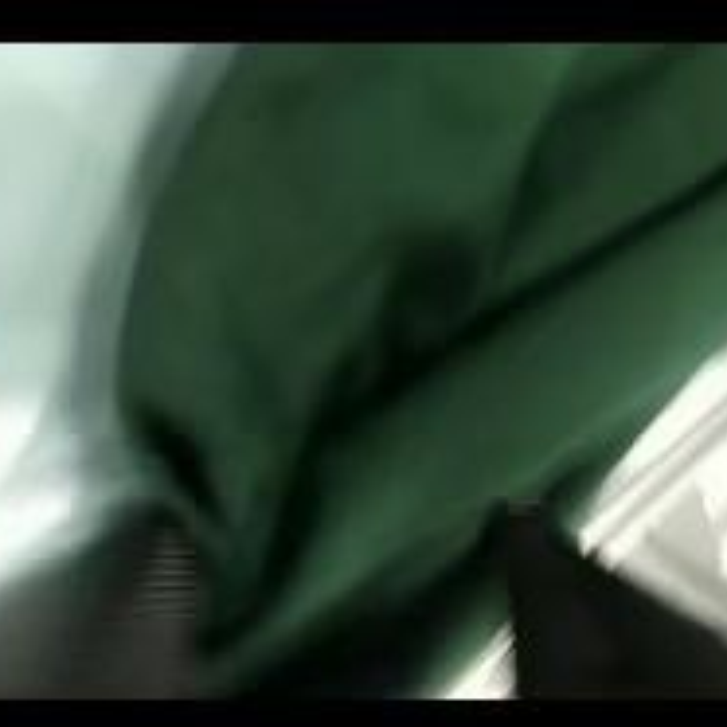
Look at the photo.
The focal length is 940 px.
<question>Find the distance between point (84, 91) and the camera. Give it in mm. Roughly is fine.</question>
<answer>about 111 mm</answer>
<question>How far back from the lens is point (25, 146), in mm? Roughly is fine.</question>
<answer>about 110 mm</answer>
<question>What is the depth value of point (111, 216), in mm? Roughly is fine.</question>
<answer>about 123 mm</answer>
<question>What's the as-the-crow-flies distance from point (48, 244) to point (9, 467), in mm? Roughly is fine.</question>
<answer>about 36 mm</answer>
<question>From the camera, how far is point (60, 408), in mm? Roughly is fine.</question>
<answer>about 135 mm</answer>
<question>depth of point (48, 244)
Give it in mm. Roughly is fine.</question>
<answer>about 119 mm</answer>
<question>Can you tell how far point (9, 467) is from the camera, in mm? Roughly is fine.</question>
<answer>about 135 mm</answer>
